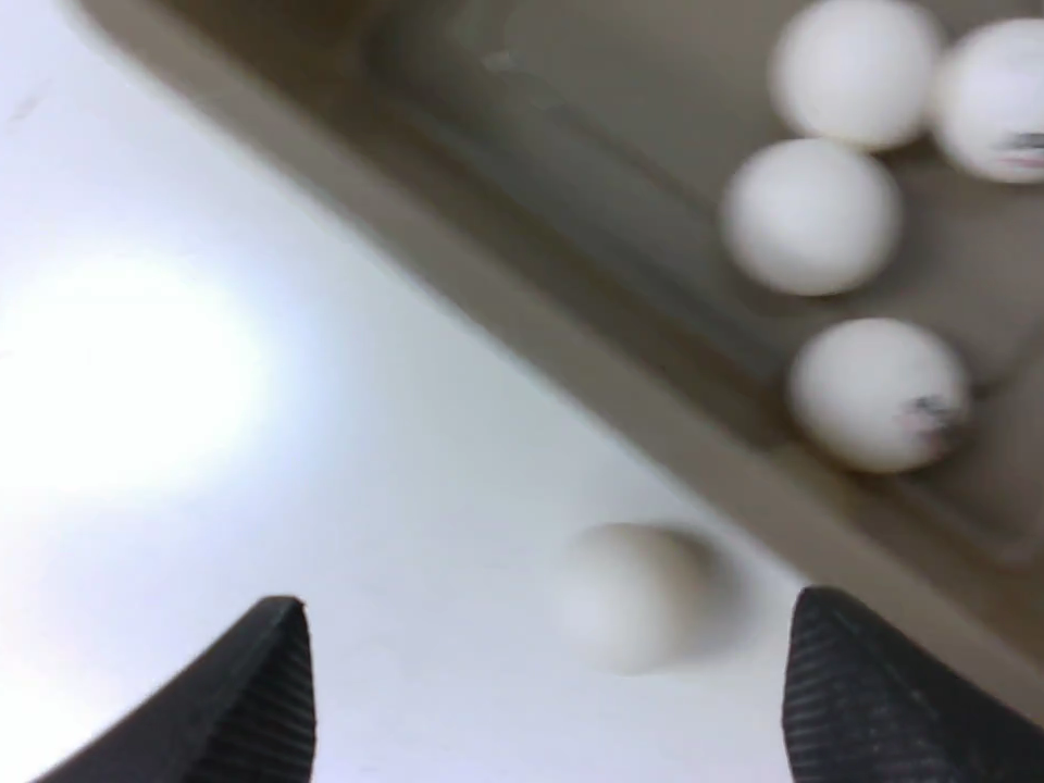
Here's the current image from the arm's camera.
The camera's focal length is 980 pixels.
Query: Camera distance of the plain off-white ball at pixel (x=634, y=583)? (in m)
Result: Roughly 0.248 m.
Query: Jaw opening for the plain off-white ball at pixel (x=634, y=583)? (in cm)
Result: Maybe 4.3 cm.
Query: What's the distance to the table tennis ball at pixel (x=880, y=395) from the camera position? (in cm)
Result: Estimated at 23.8 cm.
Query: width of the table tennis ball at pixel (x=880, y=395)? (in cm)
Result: The table tennis ball at pixel (x=880, y=395): about 4.2 cm.
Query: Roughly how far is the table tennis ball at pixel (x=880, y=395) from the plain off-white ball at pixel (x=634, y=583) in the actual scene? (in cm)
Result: Estimated: 7.5 cm.
